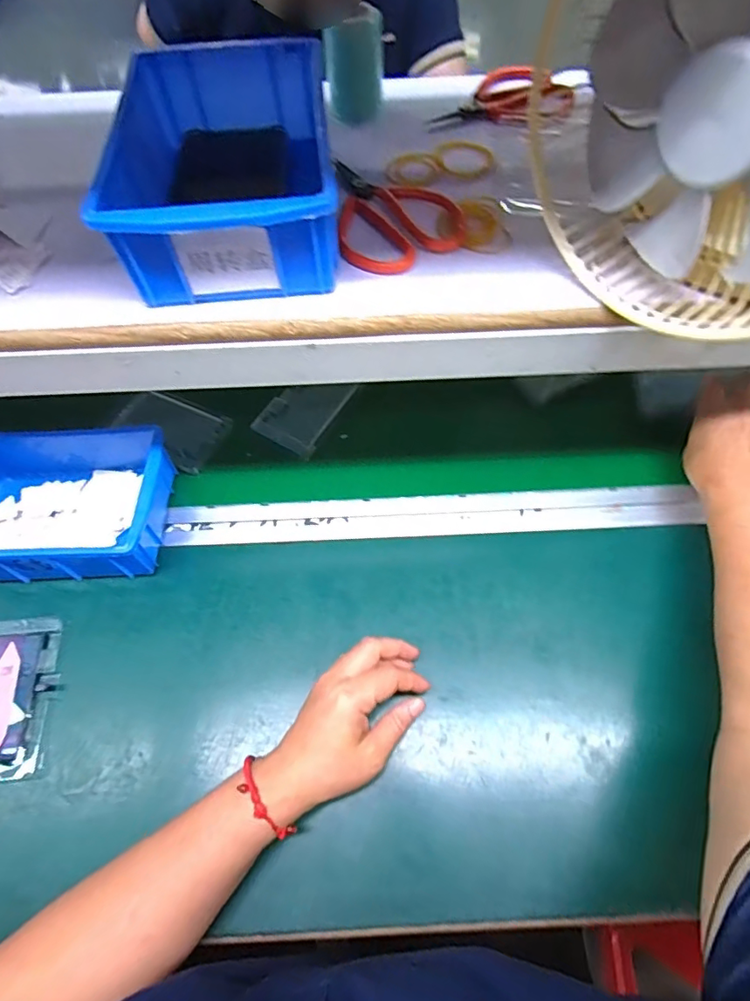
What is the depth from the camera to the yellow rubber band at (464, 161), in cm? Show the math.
Edges: (433, 160), (495, 160)
Actual size across the line of sight ≈ 4.7 cm
Size in pixels = 495 − 433 = 62 px
Focal length ≈ 510 px
Depth = focal length × actual size / size in pixels = 510 × 4.7 / 62 = 38.7 cm
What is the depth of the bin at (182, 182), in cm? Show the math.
Edges: (211, 43), (209, 301)
Actual size across the line of sight ≈ 17.1 cm
Size in pixels = √((211 − 209)² + (301 − 43)²) = 258 px
Depth = focal length × actual size / size in pixels = 510 × 17.1 / 258 = 33.8 cm
